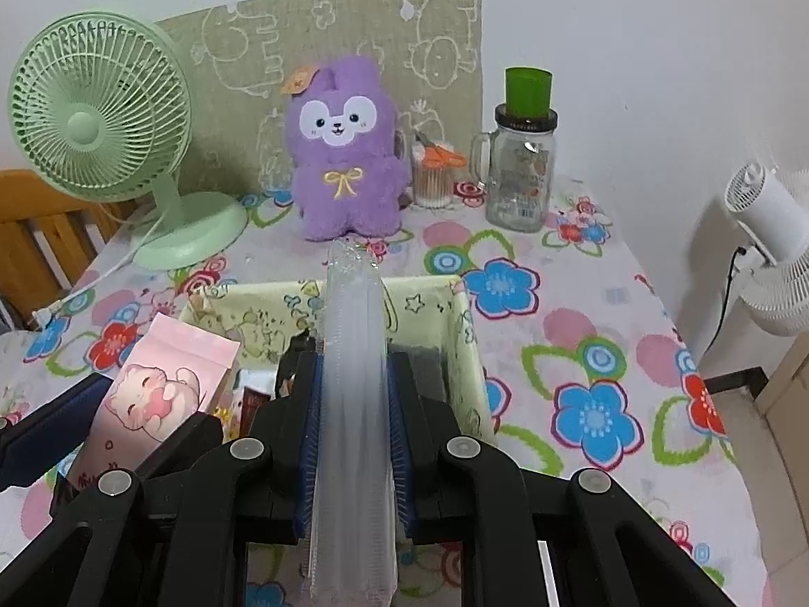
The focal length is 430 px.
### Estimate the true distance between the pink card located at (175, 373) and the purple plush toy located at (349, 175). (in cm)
37.1 centimetres

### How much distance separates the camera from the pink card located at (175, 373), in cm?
13.1 centimetres

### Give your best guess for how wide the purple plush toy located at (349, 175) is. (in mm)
123 millimetres

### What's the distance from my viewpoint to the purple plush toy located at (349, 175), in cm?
47.4 centimetres

